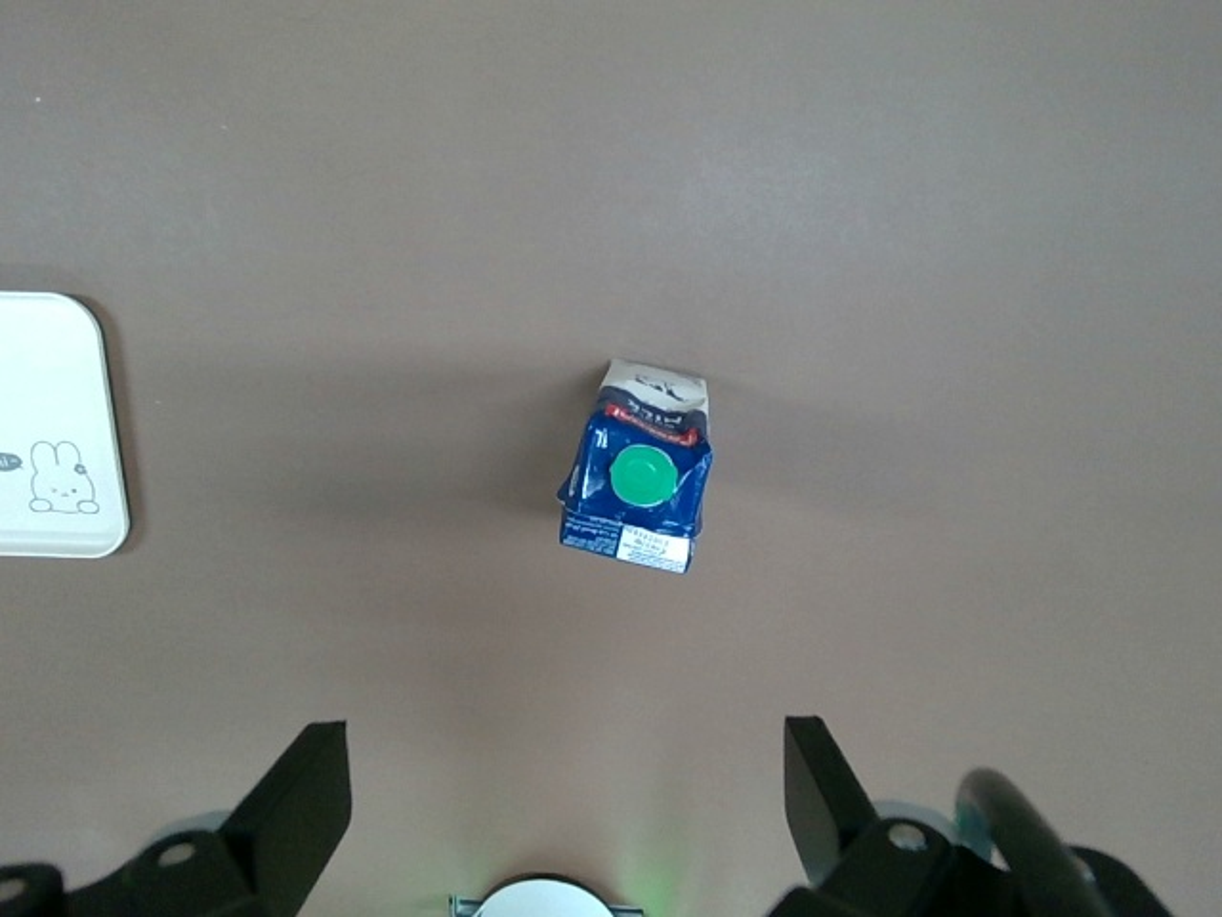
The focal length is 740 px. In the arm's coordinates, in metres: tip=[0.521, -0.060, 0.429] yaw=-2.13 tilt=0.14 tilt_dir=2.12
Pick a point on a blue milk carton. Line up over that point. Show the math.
Blue milk carton: pixel (631, 495)
Spot straight below the gripper: (618, 469)
Error right in the picture ≈ 0.007 m
Error up in the picture ≈ -0.012 m
Picture right, in the arm's axes = (cos(yaw), sin(yaw)) = (cos(-2.13), sin(-2.13)) = (-0.531, -0.848)
Picture up, in the arm's axes = (-sin(yaw), cos(yaw)) = (0.848, -0.531)
Move = error right · picture right + error up · picture up = 0.007 · (-0.531, -0.848) + (-0.012) · (0.848, -0.531) = (-0.014, 0.000) m
Target = tip + move = (0.521, -0.060) + (-0.014, 0.000) = (0.507, -0.060) m
Length of the move = √((-0.014)² + 0.000²) = 0.014 m
Already lined up (within 0.02 m)? 0.014 < 0.02, so yes
